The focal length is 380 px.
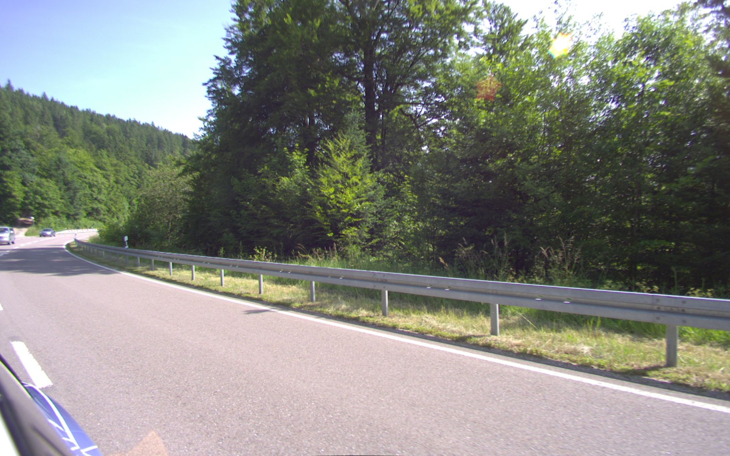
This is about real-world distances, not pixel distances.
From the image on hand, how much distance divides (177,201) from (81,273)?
4435 cm

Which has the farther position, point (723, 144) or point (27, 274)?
point (27, 274)

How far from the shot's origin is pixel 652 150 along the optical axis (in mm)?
8531

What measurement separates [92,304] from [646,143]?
12.9 meters

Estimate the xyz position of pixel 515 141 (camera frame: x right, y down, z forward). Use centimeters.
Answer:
(394, -210, 956)

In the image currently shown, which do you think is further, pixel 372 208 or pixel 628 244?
pixel 372 208

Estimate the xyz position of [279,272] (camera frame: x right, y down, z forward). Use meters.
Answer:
(-1.83, 1.02, 8.68)

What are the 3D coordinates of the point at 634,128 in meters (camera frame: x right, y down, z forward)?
(6.41, -2.22, 8.84)

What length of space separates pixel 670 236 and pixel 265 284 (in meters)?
10.6

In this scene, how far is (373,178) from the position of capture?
14380 mm

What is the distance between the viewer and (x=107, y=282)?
38.3ft

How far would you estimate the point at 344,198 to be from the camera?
1584 centimetres

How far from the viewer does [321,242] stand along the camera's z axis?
15.5m

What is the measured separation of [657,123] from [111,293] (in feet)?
45.1

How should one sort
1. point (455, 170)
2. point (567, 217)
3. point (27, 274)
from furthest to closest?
1. point (27, 274)
2. point (455, 170)
3. point (567, 217)

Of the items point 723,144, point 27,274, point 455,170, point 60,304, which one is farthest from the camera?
point 27,274

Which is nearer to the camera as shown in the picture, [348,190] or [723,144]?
[723,144]

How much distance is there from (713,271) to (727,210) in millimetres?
1312

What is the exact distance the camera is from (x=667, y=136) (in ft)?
32.8

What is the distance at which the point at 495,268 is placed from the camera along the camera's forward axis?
11.6 m

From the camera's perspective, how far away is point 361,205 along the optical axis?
15049 mm

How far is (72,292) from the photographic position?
31.8ft

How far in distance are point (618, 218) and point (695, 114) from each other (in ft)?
11.5
